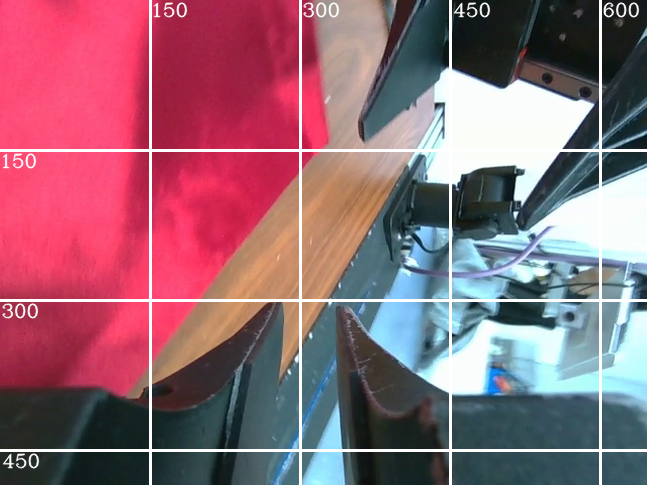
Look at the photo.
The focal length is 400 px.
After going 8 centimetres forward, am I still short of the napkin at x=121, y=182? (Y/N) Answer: N
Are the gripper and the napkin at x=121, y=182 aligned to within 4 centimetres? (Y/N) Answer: N
